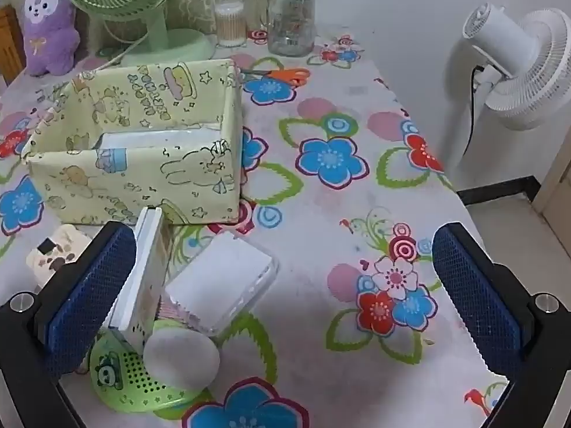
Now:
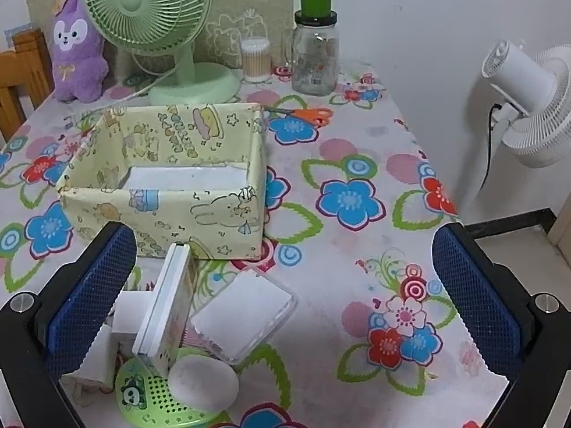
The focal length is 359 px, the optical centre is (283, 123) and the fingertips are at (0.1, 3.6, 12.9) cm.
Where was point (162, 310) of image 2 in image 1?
[133, 279]
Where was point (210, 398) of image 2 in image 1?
[190, 374]
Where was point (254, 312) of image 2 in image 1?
[233, 278]
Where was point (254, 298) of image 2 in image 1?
[232, 263]
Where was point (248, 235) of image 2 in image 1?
[224, 194]
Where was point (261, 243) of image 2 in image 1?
[238, 205]
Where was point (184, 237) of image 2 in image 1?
[156, 200]
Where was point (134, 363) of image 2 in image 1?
[107, 340]
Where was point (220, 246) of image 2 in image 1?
[195, 208]
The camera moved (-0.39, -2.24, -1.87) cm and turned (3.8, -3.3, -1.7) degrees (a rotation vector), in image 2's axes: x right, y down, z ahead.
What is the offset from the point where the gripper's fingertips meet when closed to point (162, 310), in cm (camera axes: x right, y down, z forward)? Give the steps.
Same point in image 1: (133, 279)
Lens distortion: too large to triangulate
Depth ≈ 24.4 cm
Right of the camera ≈ -9.5 cm
Down from the camera ≈ 14.7 cm
Offset = (right, down, depth) − fingertips = (-9.5, 14.7, 24.4) − (0.1, 3.6, 12.9) = (-9.6, 11.1, 11.5) cm
Between the fingers? no
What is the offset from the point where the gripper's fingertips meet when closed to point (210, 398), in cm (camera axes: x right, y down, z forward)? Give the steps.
Same point in image 1: (190, 374)
Lens distortion: too large to triangulate
Depth ≈ 20.3 cm
Right of the camera ≈ -5.3 cm
Down from the camera ≈ 20.2 cm
Offset = (right, down, depth) − fingertips = (-5.3, 20.2, 20.3) − (0.1, 3.6, 12.9) = (-5.4, 16.6, 7.4) cm
Between the fingers? no
